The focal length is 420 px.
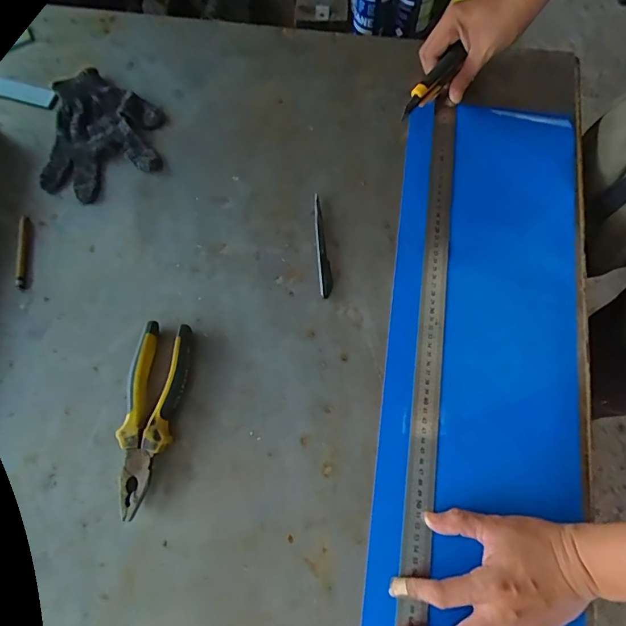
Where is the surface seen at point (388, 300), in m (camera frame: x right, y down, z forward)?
(0.085, -0.014, 0.474)

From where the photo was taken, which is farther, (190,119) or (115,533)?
(190,119)

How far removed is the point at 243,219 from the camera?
0.51 metres

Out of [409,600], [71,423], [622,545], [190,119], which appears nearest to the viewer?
[622,545]

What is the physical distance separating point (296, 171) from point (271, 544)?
1.367 ft

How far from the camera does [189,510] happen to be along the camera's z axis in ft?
1.37

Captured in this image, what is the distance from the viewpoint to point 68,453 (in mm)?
434

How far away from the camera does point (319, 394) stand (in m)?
0.45

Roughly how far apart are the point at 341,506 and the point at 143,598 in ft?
0.67

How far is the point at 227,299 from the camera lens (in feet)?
1.58

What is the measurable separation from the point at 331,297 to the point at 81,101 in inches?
16.35

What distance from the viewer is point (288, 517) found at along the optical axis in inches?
16.35

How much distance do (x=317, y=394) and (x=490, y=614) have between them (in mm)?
239

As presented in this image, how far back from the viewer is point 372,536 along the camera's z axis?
16.04 inches

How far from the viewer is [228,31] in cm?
57.3

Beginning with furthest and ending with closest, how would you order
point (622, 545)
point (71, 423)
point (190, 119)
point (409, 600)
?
point (190, 119) → point (71, 423) → point (409, 600) → point (622, 545)

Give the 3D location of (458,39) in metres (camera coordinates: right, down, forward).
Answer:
(0.175, -0.328, 0.507)

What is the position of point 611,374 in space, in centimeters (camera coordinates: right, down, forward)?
(42.2, 8.7, 59.8)

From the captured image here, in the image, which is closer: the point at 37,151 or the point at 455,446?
the point at 455,446

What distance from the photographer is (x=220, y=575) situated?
1.320 feet

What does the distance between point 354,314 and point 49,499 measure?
0.36 m

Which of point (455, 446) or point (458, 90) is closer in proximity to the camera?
point (455, 446)

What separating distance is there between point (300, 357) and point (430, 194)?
254mm
